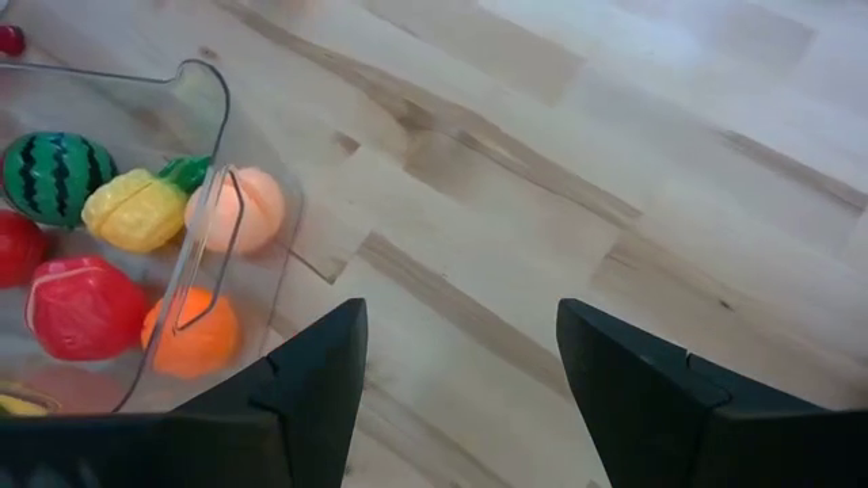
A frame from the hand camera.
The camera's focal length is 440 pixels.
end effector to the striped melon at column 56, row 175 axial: 17 cm
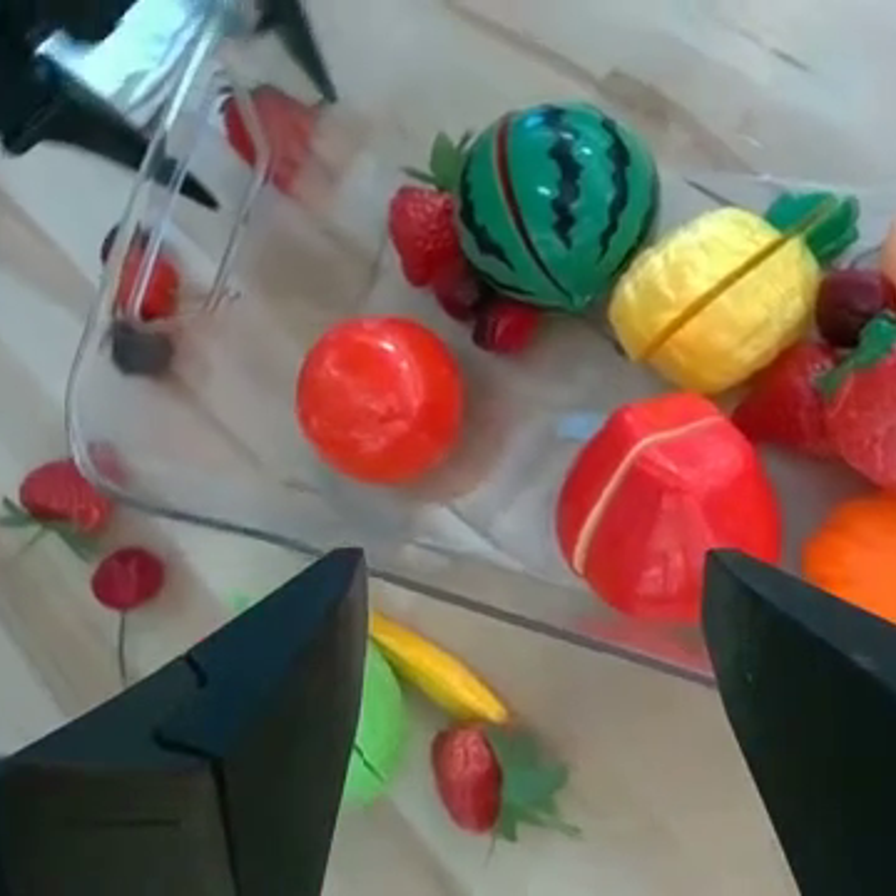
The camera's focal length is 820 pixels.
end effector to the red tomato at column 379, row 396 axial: 14 cm
